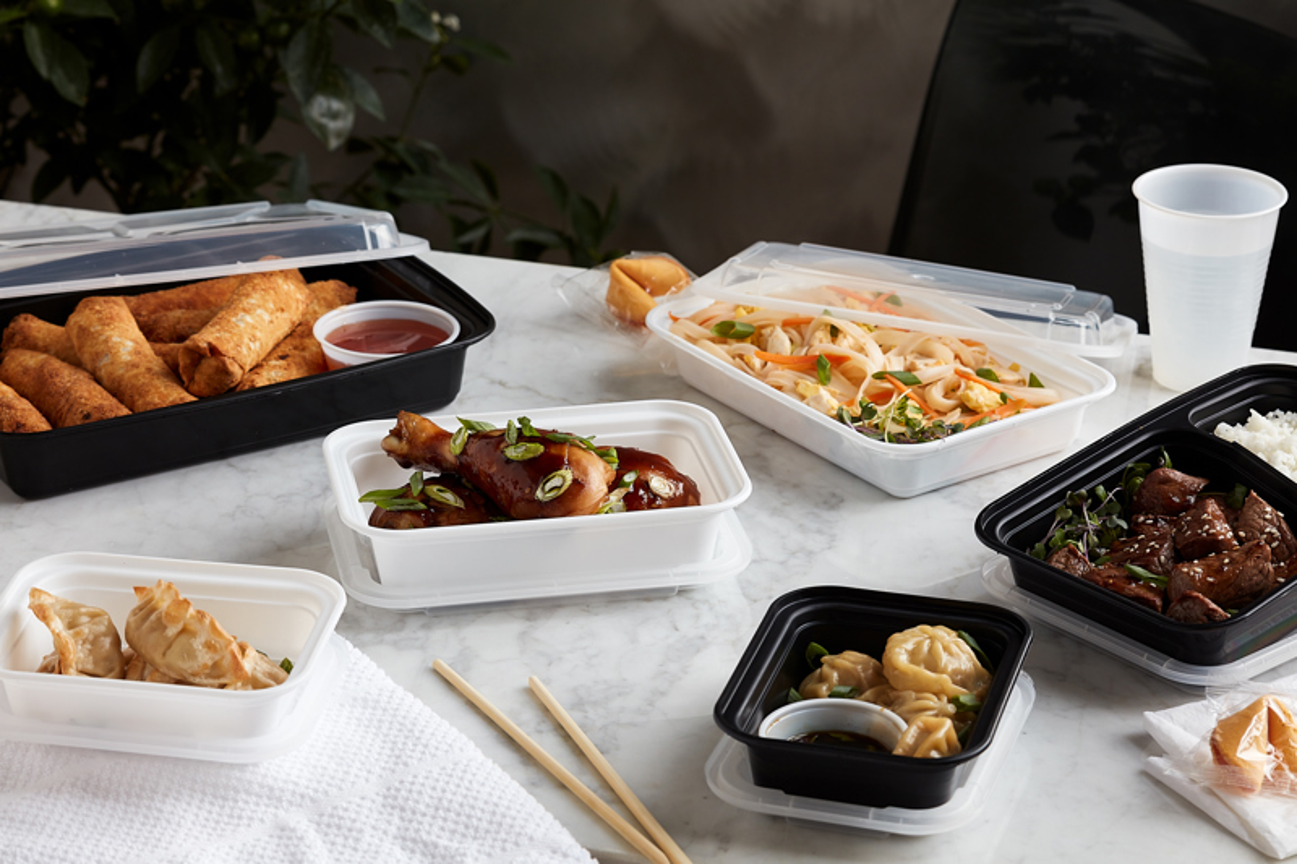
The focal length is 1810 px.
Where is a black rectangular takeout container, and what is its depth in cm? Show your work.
Location: (866, 637)
Edges: (717, 718), (1022, 660)
Span in the image = √((1022 − 717)² + (718 − 660)²) = 310 px
Actual span ≈ 11.8 cm
Distance = focal length × actual span / span in the image = 1810 × 11.8 / 310 = 68.9 cm
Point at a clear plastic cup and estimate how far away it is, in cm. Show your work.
Location: (1205, 266)
Edges: (1192, 388), (1215, 166)
Span in the image = √((1215 − 1192)² + (388 − 166)²) = 223 px
Actual span ≈ 11.5 cm
Distance = focal length × actual span / span in the image = 1810 × 11.5 / 223 = 93.3 cm
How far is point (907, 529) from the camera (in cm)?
83.7
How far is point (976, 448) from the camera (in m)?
0.862
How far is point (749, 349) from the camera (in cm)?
94.3
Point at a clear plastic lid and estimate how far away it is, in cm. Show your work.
Location: (921, 299)
Edges: (704, 276), (1135, 328)
Span in the image = √((1135 − 704)² + (328 − 276)²) = 434 px
Actual span ≈ 23.3 cm
Distance = focal length × actual span / span in the image = 1810 × 23.3 / 434 = 97.2 cm
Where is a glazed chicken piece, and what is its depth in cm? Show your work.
Location: (505, 474)
Edges: (385, 438), (607, 493)
Span in the image = √((607 − 385)² + (493 − 438)²) = 229 px
Actual span ≈ 9.6 cm
Distance = focal length × actual span / span in the image = 1810 × 9.6 / 229 = 75.9 cm
